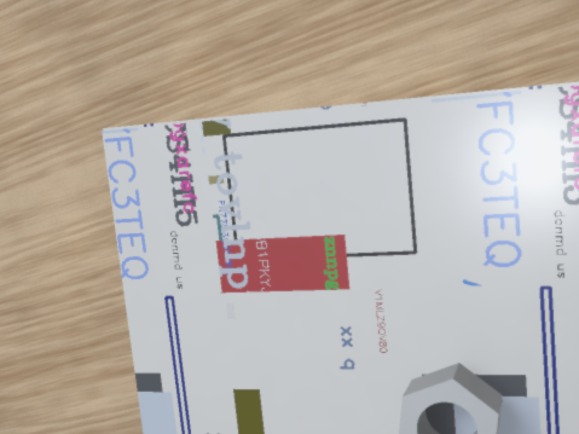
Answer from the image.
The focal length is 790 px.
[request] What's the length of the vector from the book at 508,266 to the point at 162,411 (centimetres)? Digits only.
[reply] 14.8
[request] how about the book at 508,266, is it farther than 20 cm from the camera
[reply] Yes.
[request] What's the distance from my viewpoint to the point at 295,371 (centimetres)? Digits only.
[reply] 29.2
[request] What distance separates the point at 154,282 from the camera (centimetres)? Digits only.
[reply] 30.6
